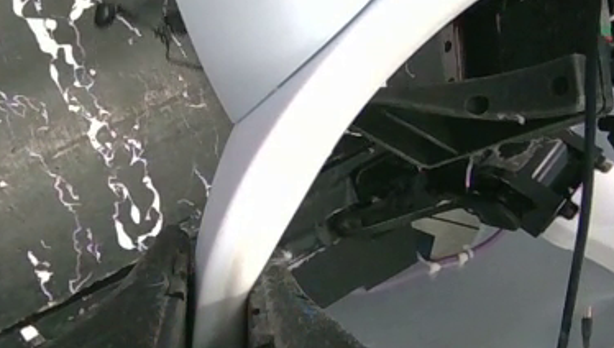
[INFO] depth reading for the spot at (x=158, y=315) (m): 0.093
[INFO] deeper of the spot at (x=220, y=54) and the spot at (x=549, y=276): spot at (x=549, y=276)
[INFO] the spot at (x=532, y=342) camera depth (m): 0.810
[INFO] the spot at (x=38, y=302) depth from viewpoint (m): 0.494
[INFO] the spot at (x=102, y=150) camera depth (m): 0.499
